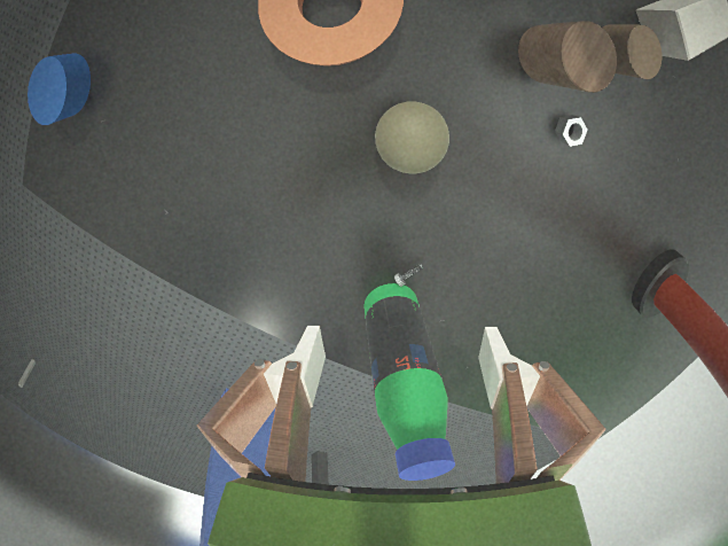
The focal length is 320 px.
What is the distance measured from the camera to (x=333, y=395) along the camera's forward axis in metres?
1.72

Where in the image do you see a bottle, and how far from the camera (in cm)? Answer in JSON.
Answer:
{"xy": [407, 383], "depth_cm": 16.7}

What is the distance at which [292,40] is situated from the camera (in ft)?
0.42

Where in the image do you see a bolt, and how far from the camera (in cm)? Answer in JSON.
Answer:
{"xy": [406, 275], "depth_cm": 23.0}

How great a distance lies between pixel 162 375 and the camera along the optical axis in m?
1.57

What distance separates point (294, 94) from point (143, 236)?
15.0 centimetres

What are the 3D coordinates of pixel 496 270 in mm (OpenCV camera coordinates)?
(106, -2, 241)

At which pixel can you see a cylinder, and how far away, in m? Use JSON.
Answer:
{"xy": [569, 55], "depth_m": 0.108}

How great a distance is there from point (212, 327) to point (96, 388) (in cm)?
140.0

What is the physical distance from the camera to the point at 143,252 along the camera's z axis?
0.21 meters

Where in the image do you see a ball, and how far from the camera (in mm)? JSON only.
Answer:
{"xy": [412, 137], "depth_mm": 142}

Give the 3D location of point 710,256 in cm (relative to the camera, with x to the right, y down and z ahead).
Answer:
(48.0, -2.4, 25.7)

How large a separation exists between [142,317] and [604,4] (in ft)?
5.80

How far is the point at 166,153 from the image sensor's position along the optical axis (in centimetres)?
17.0

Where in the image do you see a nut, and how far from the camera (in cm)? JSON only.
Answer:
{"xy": [576, 133], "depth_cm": 17.2}

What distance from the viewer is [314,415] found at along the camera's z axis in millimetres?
1844

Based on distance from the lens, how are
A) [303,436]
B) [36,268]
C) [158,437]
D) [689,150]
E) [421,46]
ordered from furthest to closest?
[158,437] > [36,268] > [689,150] > [421,46] > [303,436]

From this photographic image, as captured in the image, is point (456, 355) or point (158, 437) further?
point (158, 437)

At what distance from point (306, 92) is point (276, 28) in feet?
0.14

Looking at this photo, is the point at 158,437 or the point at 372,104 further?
the point at 158,437

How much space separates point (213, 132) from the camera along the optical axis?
6.58 inches

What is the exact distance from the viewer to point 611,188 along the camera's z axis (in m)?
0.20
